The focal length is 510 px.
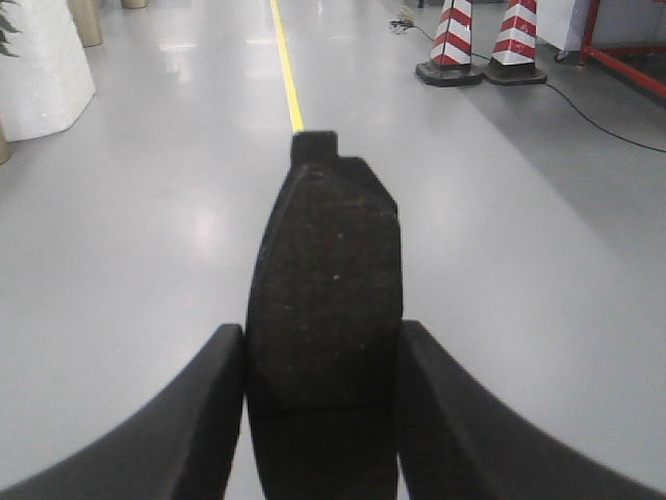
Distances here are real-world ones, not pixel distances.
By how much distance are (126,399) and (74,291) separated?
0.514 metres

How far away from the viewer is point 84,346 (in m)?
1.455

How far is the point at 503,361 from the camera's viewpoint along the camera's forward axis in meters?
1.384

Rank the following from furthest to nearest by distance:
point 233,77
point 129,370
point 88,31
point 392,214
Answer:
point 88,31 > point 233,77 > point 129,370 > point 392,214

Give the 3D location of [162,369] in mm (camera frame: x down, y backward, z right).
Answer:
(380, -1379, -422)

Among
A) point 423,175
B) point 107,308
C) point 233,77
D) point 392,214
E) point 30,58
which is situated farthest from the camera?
point 233,77

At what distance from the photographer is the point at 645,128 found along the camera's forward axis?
8.439ft

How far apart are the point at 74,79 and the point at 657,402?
2.923 m

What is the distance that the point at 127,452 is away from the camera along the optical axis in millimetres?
75

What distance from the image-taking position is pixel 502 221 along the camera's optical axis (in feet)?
6.350

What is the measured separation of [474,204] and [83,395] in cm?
150.0

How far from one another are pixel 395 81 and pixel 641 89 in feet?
4.665

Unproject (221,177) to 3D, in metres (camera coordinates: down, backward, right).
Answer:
(-0.220, -2.248, -0.435)

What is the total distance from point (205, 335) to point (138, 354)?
7.23 inches

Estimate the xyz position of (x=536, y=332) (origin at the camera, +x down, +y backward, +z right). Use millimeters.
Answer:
(300, -1469, 617)

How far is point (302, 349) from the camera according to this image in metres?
0.118

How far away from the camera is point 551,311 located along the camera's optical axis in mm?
1537

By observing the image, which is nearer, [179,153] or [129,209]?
[129,209]

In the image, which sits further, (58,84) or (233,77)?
(233,77)

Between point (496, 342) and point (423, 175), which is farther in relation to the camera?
point (423, 175)

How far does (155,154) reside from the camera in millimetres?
2439

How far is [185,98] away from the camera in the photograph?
3056 millimetres

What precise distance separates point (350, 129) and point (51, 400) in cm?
184.2
